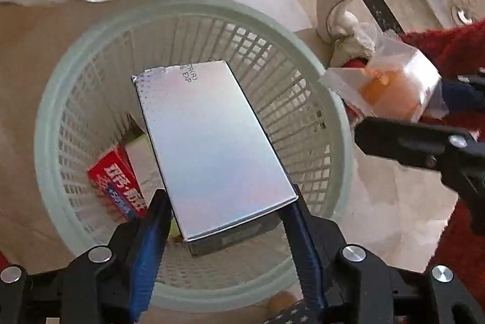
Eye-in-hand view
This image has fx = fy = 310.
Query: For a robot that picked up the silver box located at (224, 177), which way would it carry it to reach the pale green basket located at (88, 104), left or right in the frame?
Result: left
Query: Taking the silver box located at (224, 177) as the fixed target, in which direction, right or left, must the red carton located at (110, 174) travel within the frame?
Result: right
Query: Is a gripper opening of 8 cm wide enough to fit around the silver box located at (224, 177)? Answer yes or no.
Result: yes
